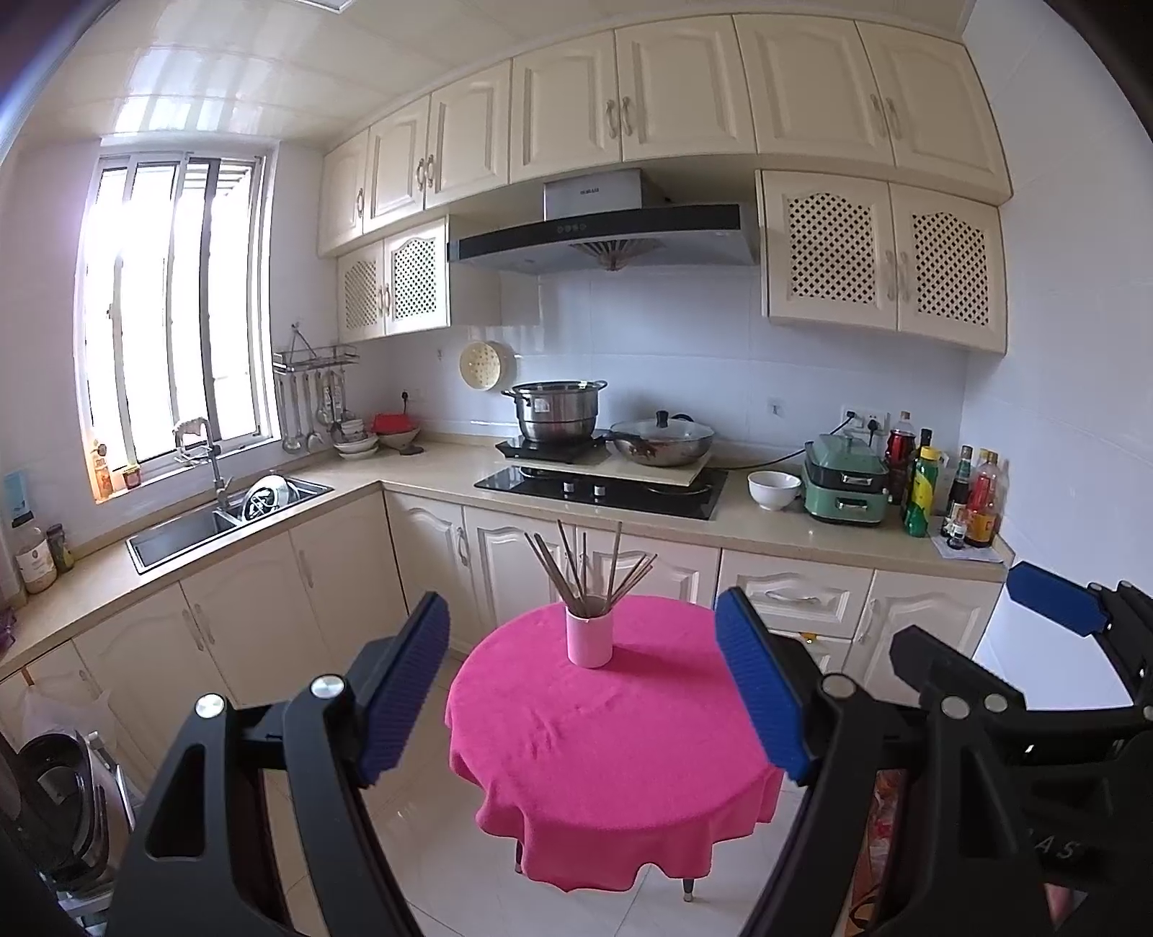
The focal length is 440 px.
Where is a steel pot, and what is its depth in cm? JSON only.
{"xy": [554, 411], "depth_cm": 139.2}
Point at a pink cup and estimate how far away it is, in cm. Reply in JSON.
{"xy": [590, 636], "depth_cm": 71.7}
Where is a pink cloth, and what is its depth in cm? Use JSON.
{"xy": [622, 766], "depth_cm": 52.6}
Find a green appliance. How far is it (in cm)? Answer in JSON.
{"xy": [847, 479], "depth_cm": 97.2}
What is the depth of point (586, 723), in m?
0.609
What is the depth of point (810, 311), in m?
1.016
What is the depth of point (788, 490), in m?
1.116
